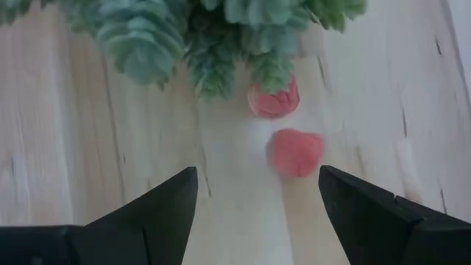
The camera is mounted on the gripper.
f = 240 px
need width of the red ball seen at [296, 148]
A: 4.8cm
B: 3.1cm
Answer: B
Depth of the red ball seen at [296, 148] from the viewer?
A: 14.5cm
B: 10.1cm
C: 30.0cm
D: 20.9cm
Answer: A
